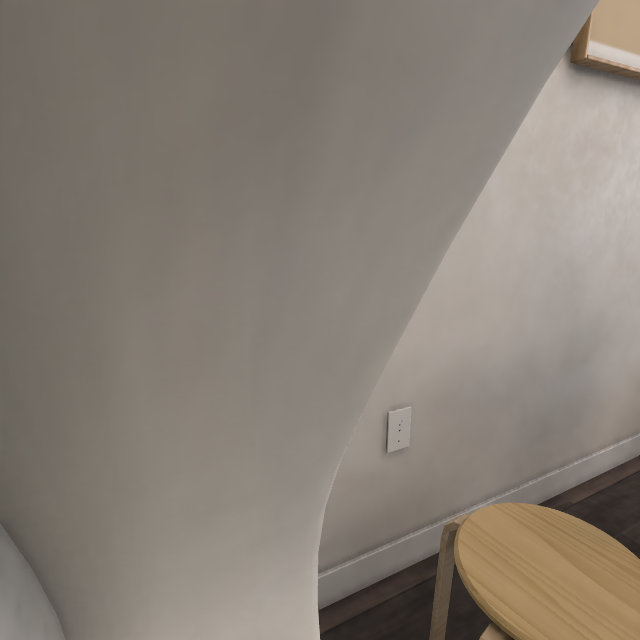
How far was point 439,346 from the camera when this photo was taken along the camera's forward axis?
42.16 inches

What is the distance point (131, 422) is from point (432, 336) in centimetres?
99.5

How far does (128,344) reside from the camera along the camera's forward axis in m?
0.097

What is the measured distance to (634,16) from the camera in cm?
107.8

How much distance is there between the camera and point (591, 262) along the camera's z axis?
4.238ft

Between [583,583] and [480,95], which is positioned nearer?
[480,95]

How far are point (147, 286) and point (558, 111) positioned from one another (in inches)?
51.52

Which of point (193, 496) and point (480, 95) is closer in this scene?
point (480, 95)

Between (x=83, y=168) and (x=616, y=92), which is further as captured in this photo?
(x=616, y=92)

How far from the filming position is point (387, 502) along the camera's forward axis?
3.670ft

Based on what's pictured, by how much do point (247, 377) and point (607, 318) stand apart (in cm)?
164.5

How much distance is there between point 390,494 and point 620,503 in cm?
98.1

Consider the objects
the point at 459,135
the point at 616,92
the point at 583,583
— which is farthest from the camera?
the point at 616,92

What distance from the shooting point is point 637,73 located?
3.698ft

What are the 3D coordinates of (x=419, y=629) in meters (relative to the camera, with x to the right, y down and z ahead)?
(0.253, 0.787, 1.026)

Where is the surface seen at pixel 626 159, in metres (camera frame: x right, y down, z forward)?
(0.950, -0.498, 1.251)

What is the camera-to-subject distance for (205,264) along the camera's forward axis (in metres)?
0.089

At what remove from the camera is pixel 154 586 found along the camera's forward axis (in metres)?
0.201

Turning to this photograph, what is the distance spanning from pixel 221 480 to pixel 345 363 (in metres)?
0.075

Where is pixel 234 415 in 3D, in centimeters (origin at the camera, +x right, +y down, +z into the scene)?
(-2.9, 3.3, 13.8)

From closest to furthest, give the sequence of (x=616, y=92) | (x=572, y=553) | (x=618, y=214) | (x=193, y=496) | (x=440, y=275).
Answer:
(x=193, y=496) → (x=572, y=553) → (x=440, y=275) → (x=616, y=92) → (x=618, y=214)

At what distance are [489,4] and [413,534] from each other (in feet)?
4.372

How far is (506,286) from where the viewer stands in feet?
3.726
